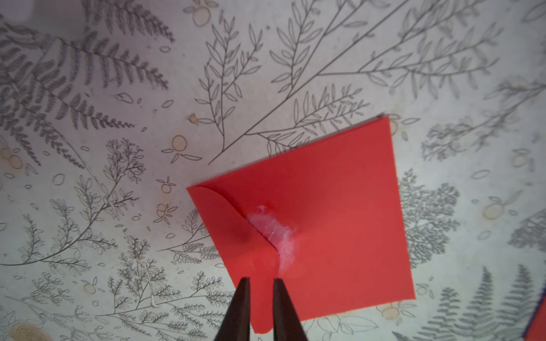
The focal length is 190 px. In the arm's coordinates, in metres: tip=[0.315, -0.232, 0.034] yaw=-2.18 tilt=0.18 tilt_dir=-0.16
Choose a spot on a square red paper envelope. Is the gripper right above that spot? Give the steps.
Square red paper envelope: at (317, 197)
Going straight down, the gripper lands at: (269, 254)
Error right in the image ~ 0.026 m
Error up in the image ~ 0.036 m
Image right, in the arm's axes = (cos(yaw), sin(yaw)) = (cos(-2.18), sin(-2.18)) = (-0.572, -0.820)
Image up, in the arm's axes = (-sin(yaw), cos(yaw)) = (0.820, -0.572)
Move = error right * image right + error up * image up = 0.026 * (-0.572, -0.820) + 0.036 * (0.820, -0.572) = (0.015, -0.042) m
Target = tip + move = (0.315, -0.232) + (0.015, -0.042) = (0.330, -0.274) m
Distance to move = sqrt(0.015**2 + (-0.042)**2) = 0.045 m
Lined up (within 0.02 m)? 0.045 >= 0.02, so no
